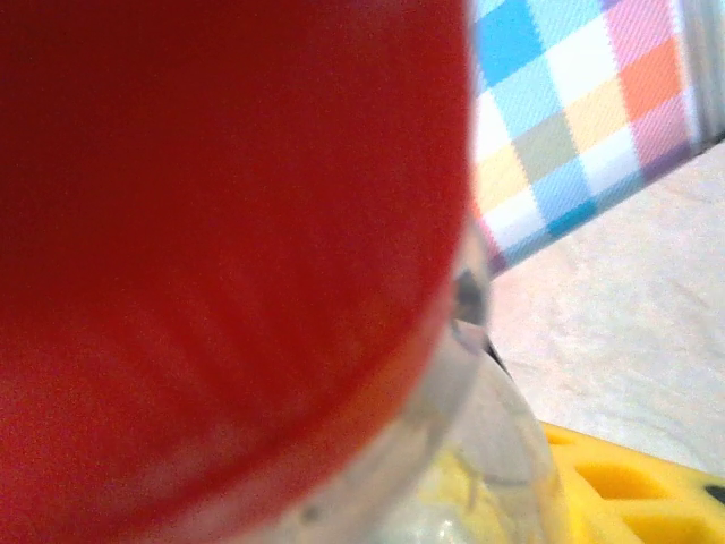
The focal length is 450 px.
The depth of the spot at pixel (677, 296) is 52.8cm.
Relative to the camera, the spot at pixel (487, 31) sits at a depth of 57.8cm.
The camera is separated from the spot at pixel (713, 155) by 64.7cm.
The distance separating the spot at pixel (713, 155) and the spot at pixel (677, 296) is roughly 27.0cm.
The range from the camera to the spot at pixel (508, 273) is 70.6cm.
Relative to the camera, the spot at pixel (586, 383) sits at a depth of 51.6cm.
